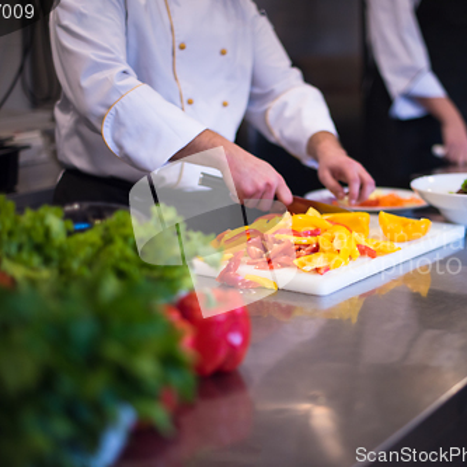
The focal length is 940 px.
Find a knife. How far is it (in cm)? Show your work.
Pixel: (290, 208)
Edges: (198, 180), (349, 211)
Apparent size = √((349 − 198)² + (211 − 180)²) = 154 px
Physical size ≈ 27.4 cm
Depth = focal length × physical size / apparent size = 940 × 27.4 / 154 = 167.2 cm
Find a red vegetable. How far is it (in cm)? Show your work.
Pixel: (218, 333)
Edges: (213, 290), (225, 370)
Apparent size = √((225 − 213)² + (370 − 290)²) = 81 px
Physical size ≈ 9.8 cm
Depth = focal length × physical size / apparent size = 940 × 9.8 / 81 = 113.7 cm
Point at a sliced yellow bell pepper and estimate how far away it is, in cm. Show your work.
Pixel: (403, 227)
Edges: (380, 225), (428, 230)
Apparent size = √((428 − 380)² + (230 − 225)²) = 48 px
Physical size ≈ 8.3 cm
Depth = focal length × physical size / apparent size = 940 × 8.3 / 48 = 162.5 cm
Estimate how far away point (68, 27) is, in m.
1.674
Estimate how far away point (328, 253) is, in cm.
148.7
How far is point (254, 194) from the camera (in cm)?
155.9
